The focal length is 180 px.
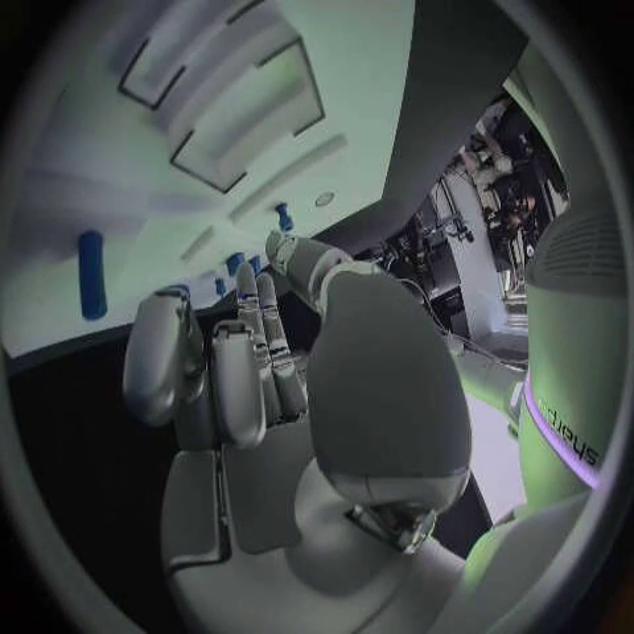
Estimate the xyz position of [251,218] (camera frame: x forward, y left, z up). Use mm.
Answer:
(152, 58, 73)

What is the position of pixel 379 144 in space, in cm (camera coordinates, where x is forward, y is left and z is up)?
(13.0, -6.1, 12.7)

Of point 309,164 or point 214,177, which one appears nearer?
point 214,177

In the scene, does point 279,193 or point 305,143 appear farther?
point 279,193

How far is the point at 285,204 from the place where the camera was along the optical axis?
0.506 ft

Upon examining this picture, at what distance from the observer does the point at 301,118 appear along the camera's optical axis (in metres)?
0.067

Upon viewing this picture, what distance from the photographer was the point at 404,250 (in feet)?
2.089

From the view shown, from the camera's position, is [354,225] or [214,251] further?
[354,225]

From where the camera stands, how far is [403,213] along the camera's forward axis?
0.391 m

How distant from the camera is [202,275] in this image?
0.213m

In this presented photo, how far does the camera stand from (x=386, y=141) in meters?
0.128

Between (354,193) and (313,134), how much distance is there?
4.83 inches

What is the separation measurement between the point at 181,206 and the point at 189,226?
0.97 inches

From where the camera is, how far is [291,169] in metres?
0.119

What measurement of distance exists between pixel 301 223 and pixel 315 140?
0.112m

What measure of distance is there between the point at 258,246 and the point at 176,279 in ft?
0.365

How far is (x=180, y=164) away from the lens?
5.6 centimetres
